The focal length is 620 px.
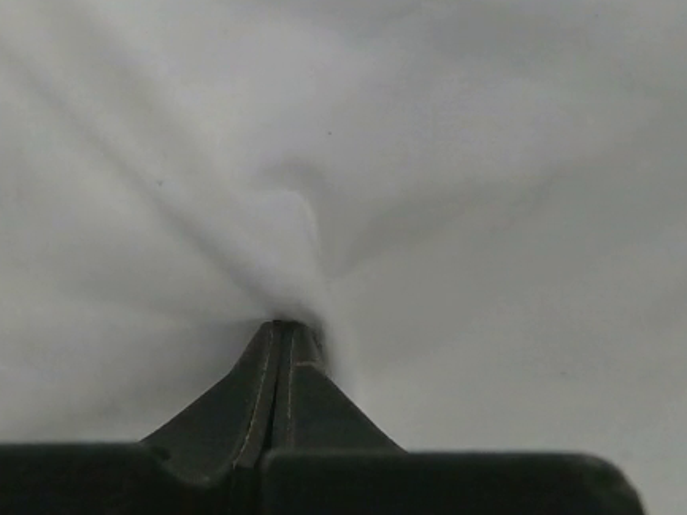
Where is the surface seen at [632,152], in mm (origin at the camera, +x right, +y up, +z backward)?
(69, 25, -152)

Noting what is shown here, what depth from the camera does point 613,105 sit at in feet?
0.479

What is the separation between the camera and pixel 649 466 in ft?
0.641

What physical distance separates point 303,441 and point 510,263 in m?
0.092

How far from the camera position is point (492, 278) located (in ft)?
0.513

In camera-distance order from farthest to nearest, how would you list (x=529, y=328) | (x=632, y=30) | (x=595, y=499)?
(x=529, y=328)
(x=632, y=30)
(x=595, y=499)

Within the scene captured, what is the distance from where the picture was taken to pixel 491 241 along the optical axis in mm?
152

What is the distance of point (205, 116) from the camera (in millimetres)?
126

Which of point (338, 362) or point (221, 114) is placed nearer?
point (221, 114)

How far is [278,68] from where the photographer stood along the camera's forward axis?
0.126m

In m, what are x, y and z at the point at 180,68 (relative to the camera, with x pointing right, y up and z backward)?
(-0.032, 0.037, -0.122)

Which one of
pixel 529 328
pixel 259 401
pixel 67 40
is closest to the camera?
pixel 259 401

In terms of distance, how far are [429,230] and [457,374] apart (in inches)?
1.68

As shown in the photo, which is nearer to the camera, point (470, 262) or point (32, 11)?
point (32, 11)

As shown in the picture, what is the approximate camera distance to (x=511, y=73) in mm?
138

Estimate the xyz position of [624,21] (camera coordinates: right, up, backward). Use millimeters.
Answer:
(61, 52, -139)

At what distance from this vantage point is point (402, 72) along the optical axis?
132 millimetres

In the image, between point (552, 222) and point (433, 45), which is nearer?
point (433, 45)

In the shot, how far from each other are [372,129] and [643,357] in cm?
10.5

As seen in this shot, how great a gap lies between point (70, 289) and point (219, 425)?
0.067m

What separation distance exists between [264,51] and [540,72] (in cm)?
6.1

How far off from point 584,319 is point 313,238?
7.8cm

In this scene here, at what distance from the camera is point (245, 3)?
0.394 ft
